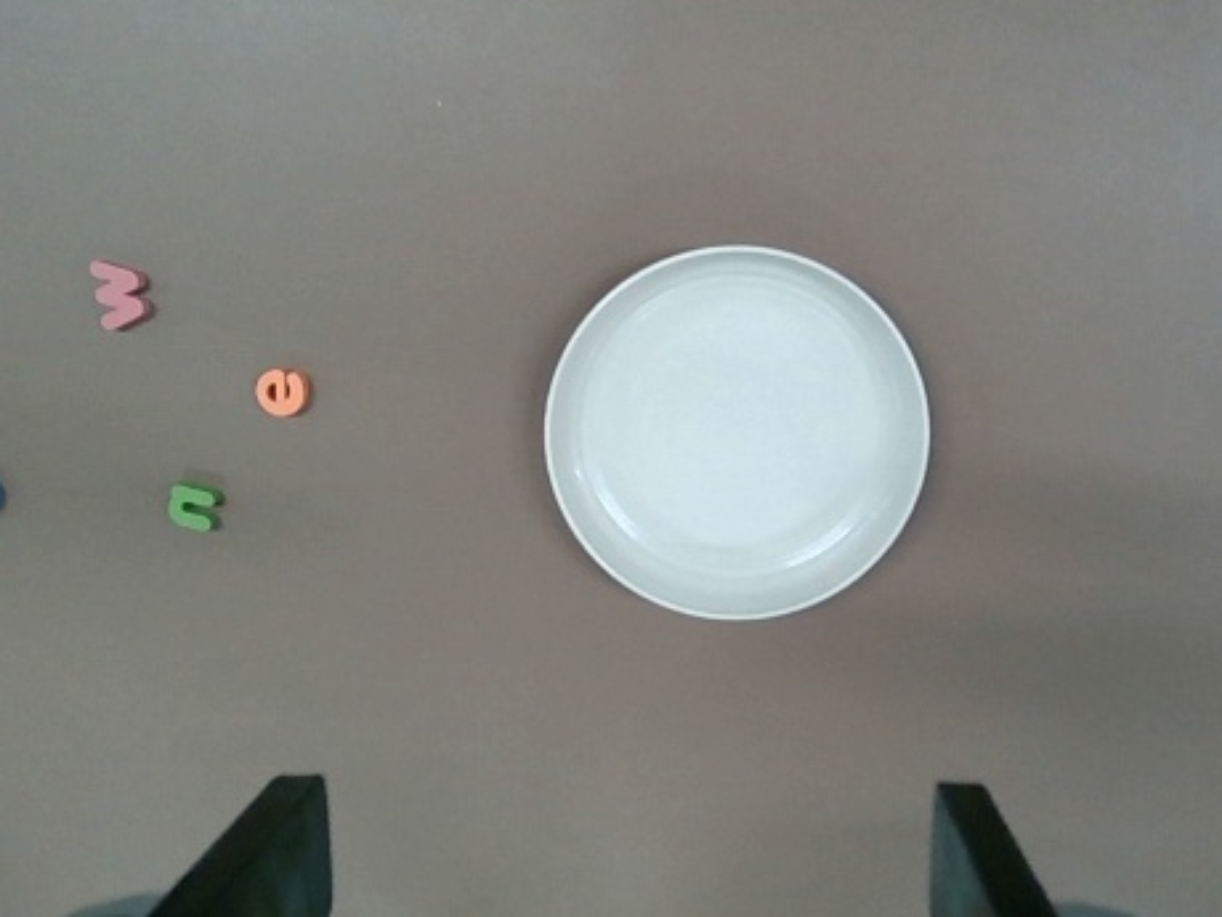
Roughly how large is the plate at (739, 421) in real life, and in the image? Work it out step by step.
True size ≈ 19.8 cm
Edge pixels: (545, 433), (928, 433)
Apparent size = 928 − 545 = 383 px
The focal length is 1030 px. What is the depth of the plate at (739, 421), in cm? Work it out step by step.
Distance from the camera = focal length × true size ÷ apparent size = 1030 × 19.8 ÷ 383 = 53.2 cm
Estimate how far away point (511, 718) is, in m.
0.598
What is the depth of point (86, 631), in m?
0.589
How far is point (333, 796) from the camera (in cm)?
61.2
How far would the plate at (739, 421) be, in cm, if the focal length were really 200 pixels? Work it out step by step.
Distance from the camera = focal length × true size ÷ apparent size = 200 × 19.8 ÷ 383 = 10.3 cm
